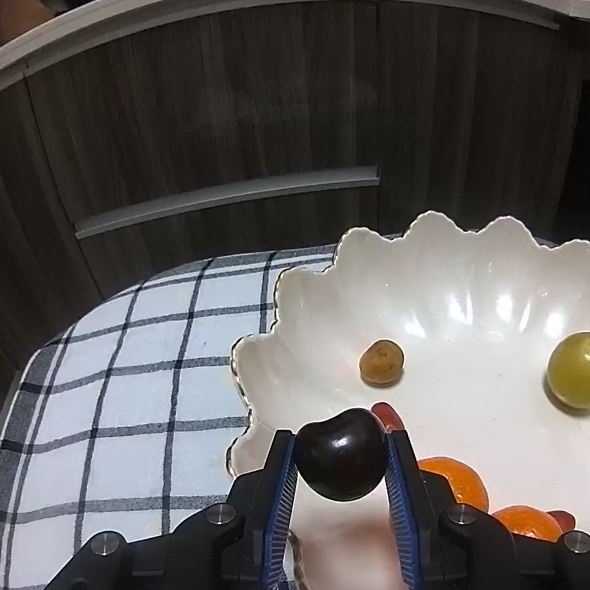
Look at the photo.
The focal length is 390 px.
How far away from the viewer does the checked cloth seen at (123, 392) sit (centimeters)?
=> Approx. 24.9 centimeters.
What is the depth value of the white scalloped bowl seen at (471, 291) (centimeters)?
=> Approx. 27.6 centimeters.
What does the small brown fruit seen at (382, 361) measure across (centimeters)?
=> Approx. 2.7 centimeters.
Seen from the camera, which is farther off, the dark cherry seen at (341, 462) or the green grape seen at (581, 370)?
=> The green grape.
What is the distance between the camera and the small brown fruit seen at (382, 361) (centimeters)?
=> Approx. 23.3 centimeters.
